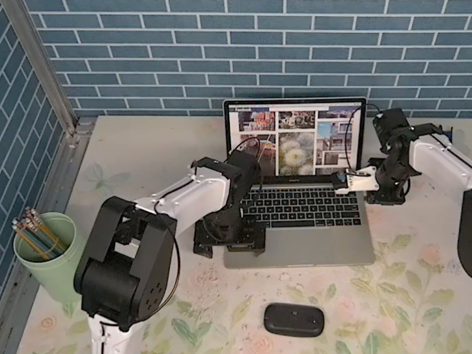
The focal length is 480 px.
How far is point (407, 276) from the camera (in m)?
0.961
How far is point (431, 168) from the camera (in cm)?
75.5
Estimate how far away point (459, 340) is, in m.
0.881
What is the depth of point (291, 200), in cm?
106.1
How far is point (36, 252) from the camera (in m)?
0.855
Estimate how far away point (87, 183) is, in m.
1.108
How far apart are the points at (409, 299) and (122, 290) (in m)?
0.589
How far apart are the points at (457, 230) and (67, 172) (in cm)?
90.7
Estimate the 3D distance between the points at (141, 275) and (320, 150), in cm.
58.8
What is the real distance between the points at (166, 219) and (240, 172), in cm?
21.2
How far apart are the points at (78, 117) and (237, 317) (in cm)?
71.5
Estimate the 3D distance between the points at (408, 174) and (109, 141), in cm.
74.0
